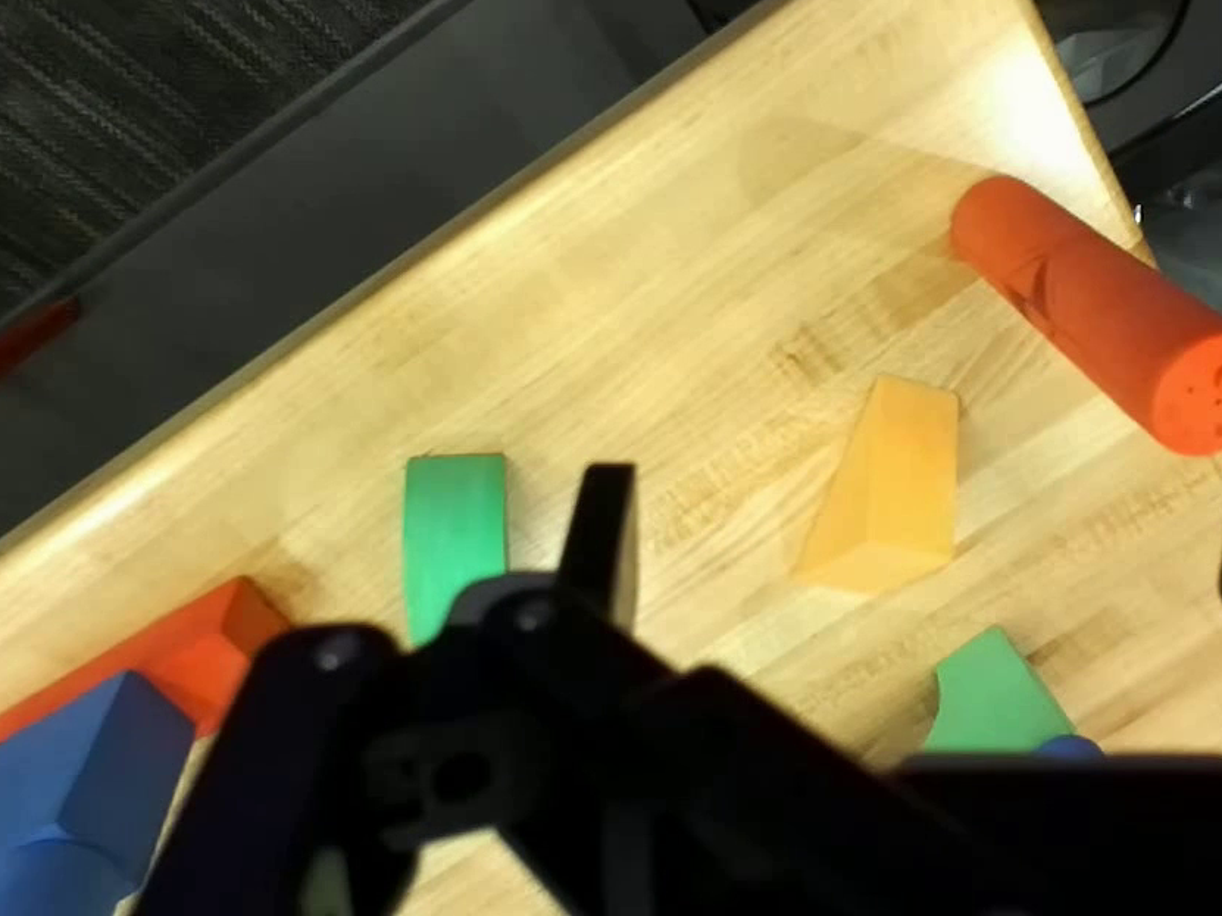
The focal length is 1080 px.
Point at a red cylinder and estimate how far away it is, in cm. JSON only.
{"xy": [1190, 374], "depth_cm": 28.1}
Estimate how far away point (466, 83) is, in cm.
134.0
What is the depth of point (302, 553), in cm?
42.6
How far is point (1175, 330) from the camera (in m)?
0.287
